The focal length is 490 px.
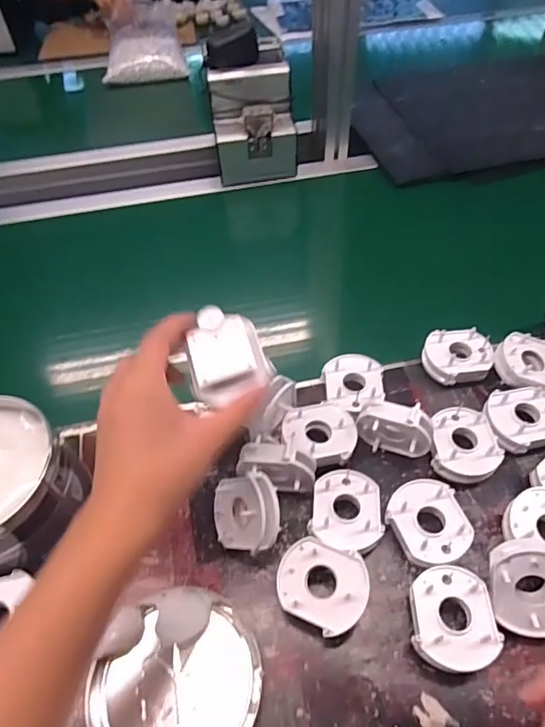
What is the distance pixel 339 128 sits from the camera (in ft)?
2.594

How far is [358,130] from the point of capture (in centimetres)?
85.8

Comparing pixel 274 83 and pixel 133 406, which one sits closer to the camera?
pixel 133 406

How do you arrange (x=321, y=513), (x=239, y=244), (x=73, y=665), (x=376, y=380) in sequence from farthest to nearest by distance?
(x=239, y=244) > (x=376, y=380) > (x=321, y=513) > (x=73, y=665)

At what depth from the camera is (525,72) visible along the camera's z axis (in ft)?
3.260

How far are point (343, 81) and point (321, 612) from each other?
2.360ft

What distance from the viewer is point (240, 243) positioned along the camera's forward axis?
3.122 feet

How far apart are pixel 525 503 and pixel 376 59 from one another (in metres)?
1.022

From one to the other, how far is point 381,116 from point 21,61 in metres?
0.941

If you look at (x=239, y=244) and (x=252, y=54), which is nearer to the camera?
(x=252, y=54)

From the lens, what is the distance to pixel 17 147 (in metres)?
1.436

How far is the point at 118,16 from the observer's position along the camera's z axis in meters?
1.159

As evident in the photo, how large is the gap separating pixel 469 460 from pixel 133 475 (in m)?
0.305

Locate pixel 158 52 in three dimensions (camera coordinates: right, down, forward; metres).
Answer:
(-0.248, -0.675, 1.056)

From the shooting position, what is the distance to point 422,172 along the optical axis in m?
0.760

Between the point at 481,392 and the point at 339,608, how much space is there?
27.4cm

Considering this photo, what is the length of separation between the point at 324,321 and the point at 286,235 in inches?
8.88

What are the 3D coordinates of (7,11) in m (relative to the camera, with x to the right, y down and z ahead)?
(-0.624, -0.832, 1.150)

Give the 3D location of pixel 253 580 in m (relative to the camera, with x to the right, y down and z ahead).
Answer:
(-0.017, 0.187, 0.419)

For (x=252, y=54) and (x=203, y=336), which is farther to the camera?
(x=252, y=54)

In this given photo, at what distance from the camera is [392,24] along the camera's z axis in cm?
125.2

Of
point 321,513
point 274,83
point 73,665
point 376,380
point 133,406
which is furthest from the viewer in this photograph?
point 274,83

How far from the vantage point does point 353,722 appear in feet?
1.172
